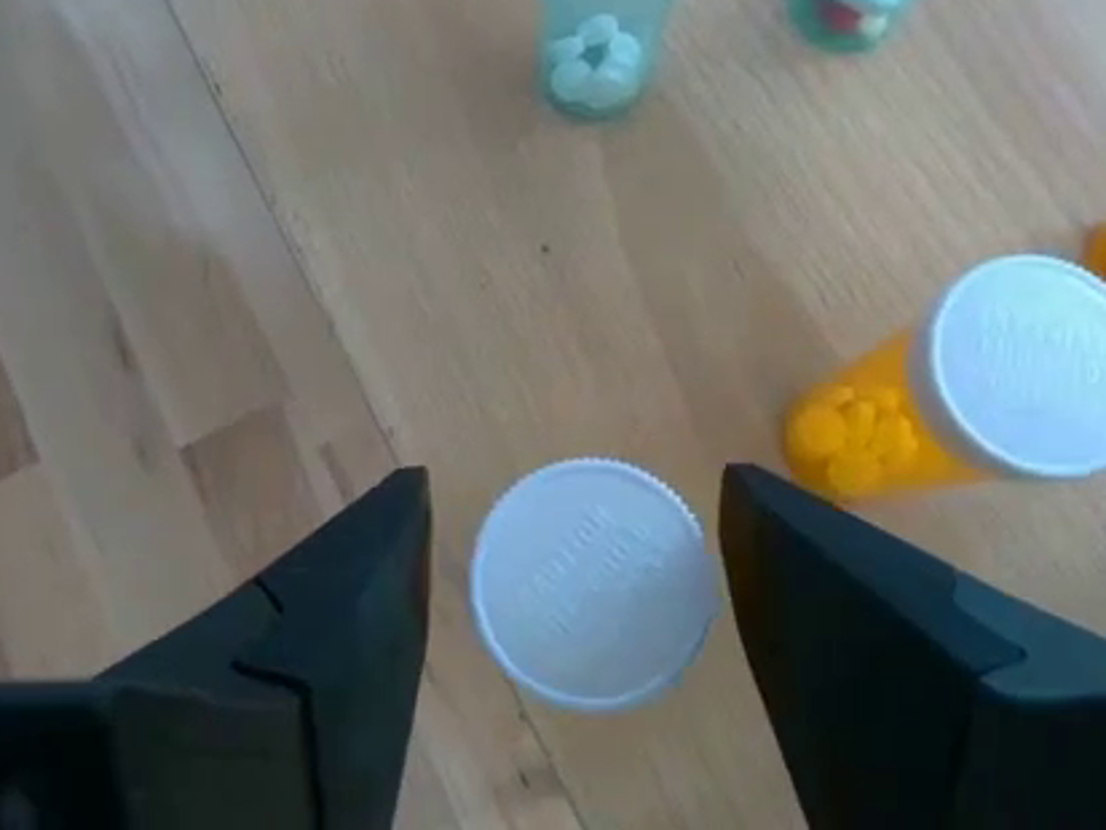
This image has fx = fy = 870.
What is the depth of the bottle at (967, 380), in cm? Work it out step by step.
Actual size ≈ 2.2 cm
Endpoints: (958, 282), (977, 477)
Size in pixels = √((977 − 958)² + (477 − 282)²) = 196 px
Distance from the camera = focal length × actual size ÷ size in pixels = 870 × 2.2 ÷ 196 = 9.8 cm
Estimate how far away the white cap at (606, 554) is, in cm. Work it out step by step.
Actual size ≈ 2.5 cm
Endpoints: (537, 695), (647, 474)
Size in pixels = √((647 − 537)² + (695 − 474)²) = 247 px
Distance from the camera = focal length × actual size ÷ size in pixels = 870 × 2.5 ÷ 247 = 8.8 cm
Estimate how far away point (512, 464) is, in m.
0.159
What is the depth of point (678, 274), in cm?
17.0
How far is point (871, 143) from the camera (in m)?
0.178
